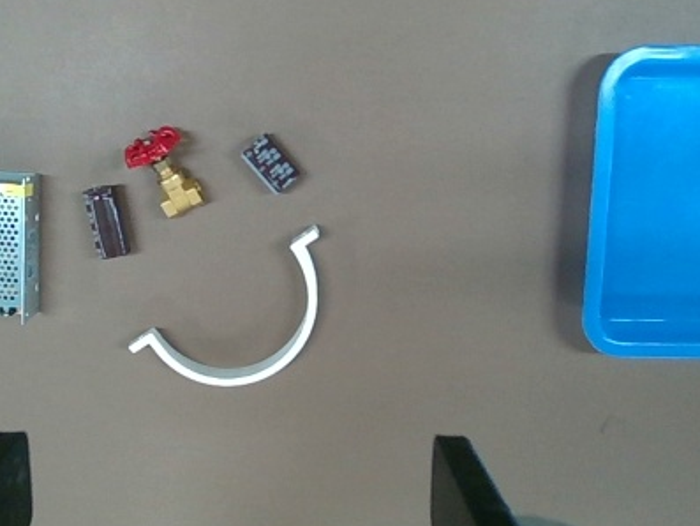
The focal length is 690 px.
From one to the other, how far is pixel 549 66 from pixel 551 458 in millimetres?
361

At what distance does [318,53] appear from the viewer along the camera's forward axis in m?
0.578

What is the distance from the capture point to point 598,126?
0.580m

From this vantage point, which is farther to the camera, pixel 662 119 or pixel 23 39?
pixel 662 119

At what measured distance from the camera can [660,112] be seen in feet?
1.999

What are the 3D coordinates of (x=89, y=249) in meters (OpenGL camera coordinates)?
(-0.238, 0.012, -0.602)

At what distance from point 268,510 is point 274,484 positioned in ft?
0.094

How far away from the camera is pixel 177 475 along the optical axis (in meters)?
0.658

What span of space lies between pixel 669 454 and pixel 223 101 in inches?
20.76

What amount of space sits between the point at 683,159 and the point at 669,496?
0.320 meters

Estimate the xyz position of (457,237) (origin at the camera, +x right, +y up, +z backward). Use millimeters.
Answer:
(94, 24, -624)

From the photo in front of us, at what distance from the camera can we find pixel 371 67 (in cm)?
58.4

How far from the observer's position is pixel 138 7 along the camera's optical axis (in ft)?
1.828

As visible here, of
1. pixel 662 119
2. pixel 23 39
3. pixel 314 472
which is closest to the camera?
pixel 23 39

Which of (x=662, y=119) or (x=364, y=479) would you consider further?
(x=364, y=479)

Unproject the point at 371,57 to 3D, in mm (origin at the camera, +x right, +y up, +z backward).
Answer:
(17, 177, -582)

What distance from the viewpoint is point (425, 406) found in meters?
0.660

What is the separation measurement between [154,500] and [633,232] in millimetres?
511

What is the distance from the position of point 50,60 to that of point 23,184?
0.367 ft

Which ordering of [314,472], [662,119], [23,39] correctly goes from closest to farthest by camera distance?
[23,39]
[662,119]
[314,472]

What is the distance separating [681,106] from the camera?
610 mm

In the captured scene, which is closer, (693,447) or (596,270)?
(596,270)

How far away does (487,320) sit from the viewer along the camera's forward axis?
64.4 centimetres
